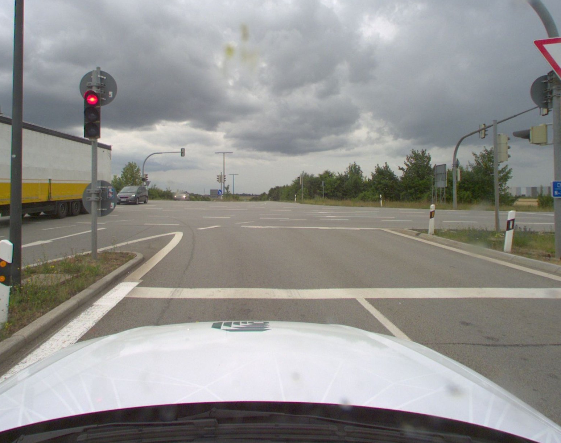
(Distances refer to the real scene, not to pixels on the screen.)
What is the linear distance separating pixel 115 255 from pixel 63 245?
2821mm

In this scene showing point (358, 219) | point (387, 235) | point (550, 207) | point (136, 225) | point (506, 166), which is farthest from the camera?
point (506, 166)

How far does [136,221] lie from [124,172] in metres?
35.9

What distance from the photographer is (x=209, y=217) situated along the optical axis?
57.5ft

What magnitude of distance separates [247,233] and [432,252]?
221 inches

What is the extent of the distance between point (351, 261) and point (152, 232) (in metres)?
6.73

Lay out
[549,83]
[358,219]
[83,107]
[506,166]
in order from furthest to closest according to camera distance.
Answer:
[506,166]
[358,219]
[549,83]
[83,107]

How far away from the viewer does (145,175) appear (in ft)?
138

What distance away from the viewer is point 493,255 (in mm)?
8770

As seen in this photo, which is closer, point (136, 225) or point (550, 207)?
point (136, 225)

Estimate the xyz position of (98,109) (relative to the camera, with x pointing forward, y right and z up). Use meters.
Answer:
(6.27, -3.56, 2.14)

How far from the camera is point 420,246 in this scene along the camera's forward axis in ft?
32.7

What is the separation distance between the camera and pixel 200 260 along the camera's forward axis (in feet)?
24.3

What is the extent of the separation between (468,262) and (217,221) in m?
10.2

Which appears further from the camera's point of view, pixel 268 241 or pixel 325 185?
pixel 325 185

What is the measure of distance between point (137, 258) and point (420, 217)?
16.6m

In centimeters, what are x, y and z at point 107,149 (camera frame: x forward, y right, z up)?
(1999, -1065, 429)

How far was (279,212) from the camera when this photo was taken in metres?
21.8

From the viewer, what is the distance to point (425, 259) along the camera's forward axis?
8028mm

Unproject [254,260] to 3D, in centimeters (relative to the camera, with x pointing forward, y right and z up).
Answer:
(773, -61, -82)

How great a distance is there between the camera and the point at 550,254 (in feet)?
28.6

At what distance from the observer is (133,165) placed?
47.4 m

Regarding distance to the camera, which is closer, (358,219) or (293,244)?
(293,244)
